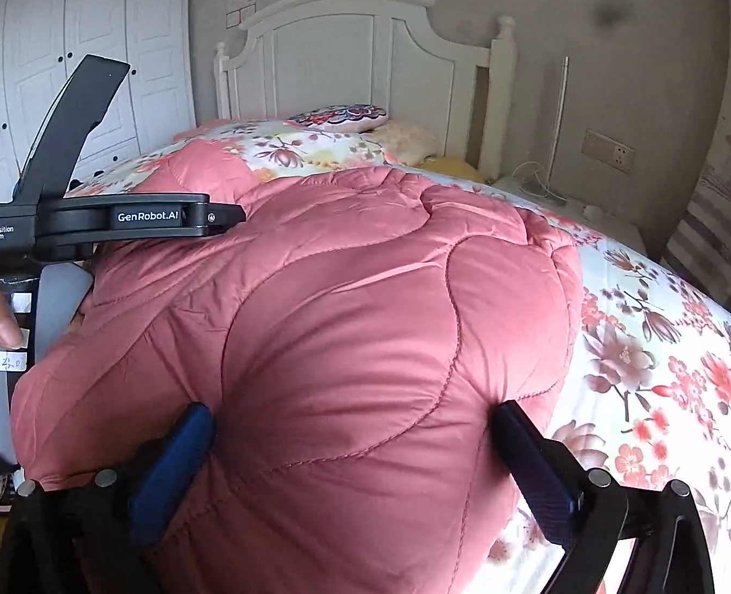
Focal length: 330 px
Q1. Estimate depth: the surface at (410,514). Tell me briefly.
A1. Approximately 7.1 centimeters.

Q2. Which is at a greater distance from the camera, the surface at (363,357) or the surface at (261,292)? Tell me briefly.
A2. The more distant is the surface at (261,292).

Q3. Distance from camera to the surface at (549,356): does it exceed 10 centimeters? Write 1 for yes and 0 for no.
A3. 1

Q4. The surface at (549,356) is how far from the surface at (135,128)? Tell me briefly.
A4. Estimated: 234.9 centimeters.

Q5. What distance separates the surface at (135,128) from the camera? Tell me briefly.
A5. The depth is 154.0 centimeters.

